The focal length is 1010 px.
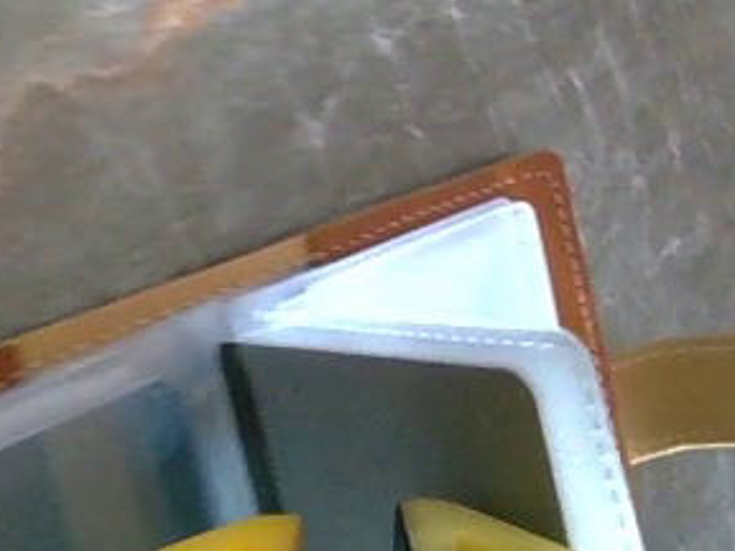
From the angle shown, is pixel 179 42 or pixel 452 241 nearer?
pixel 179 42

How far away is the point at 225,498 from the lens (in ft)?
0.426

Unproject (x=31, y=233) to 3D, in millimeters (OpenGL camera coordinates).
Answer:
(-39, 5, -116)

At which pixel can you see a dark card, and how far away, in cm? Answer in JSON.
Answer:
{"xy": [414, 427], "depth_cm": 9.7}

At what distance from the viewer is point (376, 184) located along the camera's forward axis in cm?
15.4

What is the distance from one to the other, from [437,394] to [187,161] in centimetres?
5.4

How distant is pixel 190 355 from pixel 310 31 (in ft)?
0.168

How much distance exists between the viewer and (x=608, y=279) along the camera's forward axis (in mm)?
195

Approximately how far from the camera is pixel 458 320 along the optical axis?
0.518ft

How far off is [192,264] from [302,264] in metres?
0.017

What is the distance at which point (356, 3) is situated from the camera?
0.152m

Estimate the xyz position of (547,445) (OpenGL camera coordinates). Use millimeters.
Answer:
(15, -14, -84)

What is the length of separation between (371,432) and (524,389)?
0.024 meters

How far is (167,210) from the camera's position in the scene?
0.128 meters

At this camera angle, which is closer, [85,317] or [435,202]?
[85,317]

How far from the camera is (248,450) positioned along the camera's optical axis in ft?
0.422

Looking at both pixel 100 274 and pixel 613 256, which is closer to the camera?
pixel 100 274

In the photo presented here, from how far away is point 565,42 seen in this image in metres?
0.189
